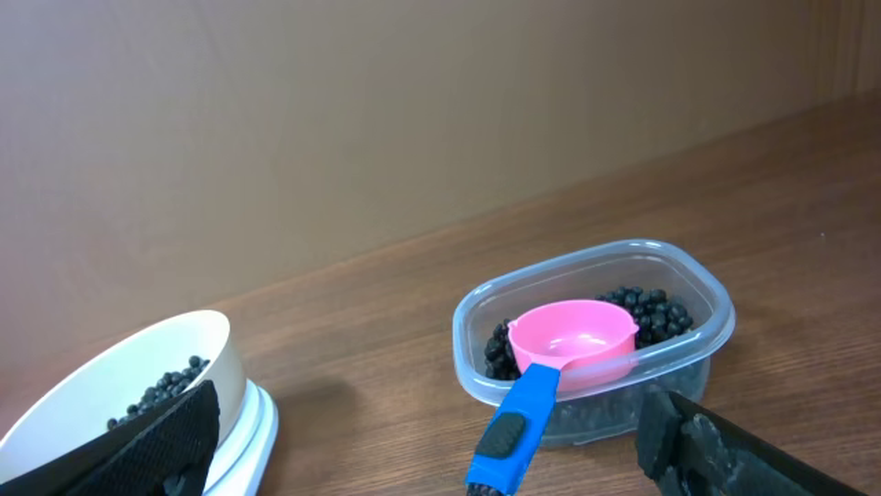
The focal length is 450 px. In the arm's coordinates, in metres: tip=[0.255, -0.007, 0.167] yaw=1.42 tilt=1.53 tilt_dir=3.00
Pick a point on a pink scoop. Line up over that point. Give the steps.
Pink scoop: at (573, 332)
Where the gripper would land: below the image
Gap right in the image ≈ 0.049 m
Gap up in the image ≈ 0.171 m
Image right, in the arm's axes = (cos(yaw), sin(yaw)) = (cos(1.42), sin(1.42)) = (0.150, 0.989)
Image up, in the arm's axes = (-sin(yaw), cos(yaw)) = (-0.989, 0.150)
Move = gap right · image right + gap up · image up = 0.049 · (0.150, 0.989) + 0.171 · (-0.989, 0.150) = (-0.162, 0.074) m
New position = tip + move = (0.255, -0.007) + (-0.162, 0.074) = (0.093, 0.067) m
Length of the move = √((-0.162)² + 0.074²) = 0.178 m
Lined up to begin with (within 0.02 m)? 0.178 ≥ 0.02, so no
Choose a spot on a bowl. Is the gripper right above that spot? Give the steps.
Bowl: at (62, 422)
Where the gripper would land: below the image
Gap right in the image ≈ -0.350 m
Gap up in the image ≈ 0.178 m
Image right, in the arm's axes = (cos(yaw), sin(yaw)) = (cos(1.42), sin(1.42)) = (0.150, 0.989)
Image up, in the arm's axes = (-sin(yaw), cos(yaw)) = (-0.989, 0.150)
Move = gap right · image right + gap up · image up = -0.350 · (0.150, 0.989) + 0.178 · (-0.989, 0.150) = (-0.229, -0.319) m
New position = tip + move = (0.255, -0.007) + (-0.229, -0.319) = (0.026, -0.326) m
Length of the move = √((-0.229)² + (-0.319)²) = 0.393 m
Lined up (within 0.02 m)? 0.393 ≥ 0.02, so no
